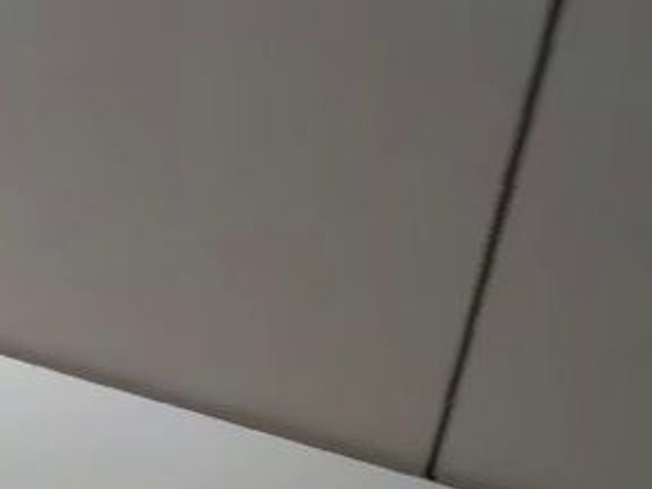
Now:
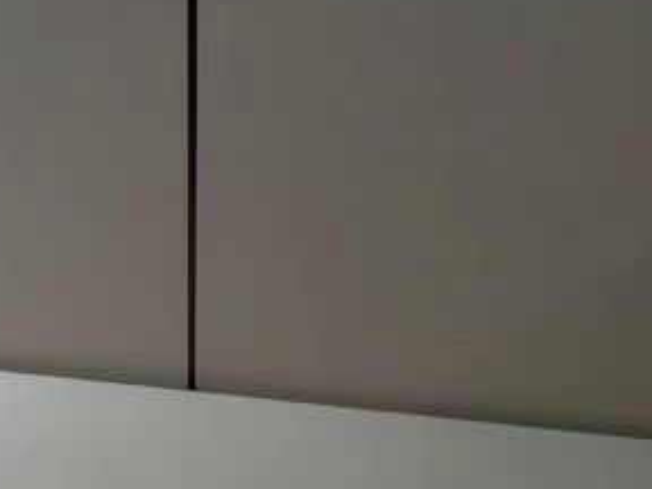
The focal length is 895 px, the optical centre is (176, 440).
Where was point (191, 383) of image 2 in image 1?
[431, 472]
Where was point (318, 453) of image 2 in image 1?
out of view
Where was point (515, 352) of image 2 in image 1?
out of view
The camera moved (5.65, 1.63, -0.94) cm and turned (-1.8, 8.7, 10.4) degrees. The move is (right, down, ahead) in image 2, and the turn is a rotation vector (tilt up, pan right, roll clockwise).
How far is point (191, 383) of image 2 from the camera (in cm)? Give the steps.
In image 1: (431, 472)
Lens distortion: small
With the camera's turn undone = (431, 472) rotated by (1.8, -8.7, -10.4) degrees = (289, 410)
Shift in x = 289 - 191 = 98 px
Pixels from centre = 289 - 176 = 113 px
Depth = (focal length · move right - pixels from centre · move ahead) / shift = (895 · 5.65 - 113 · (-0.94)) / 98 = (5056.75 - (-106.22)) / 98 = 5162.97 / 98 = 52.7 cm
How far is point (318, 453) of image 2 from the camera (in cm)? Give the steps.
In image 1: out of view, so can't triangulate
Depth ≈ 46.8 cm
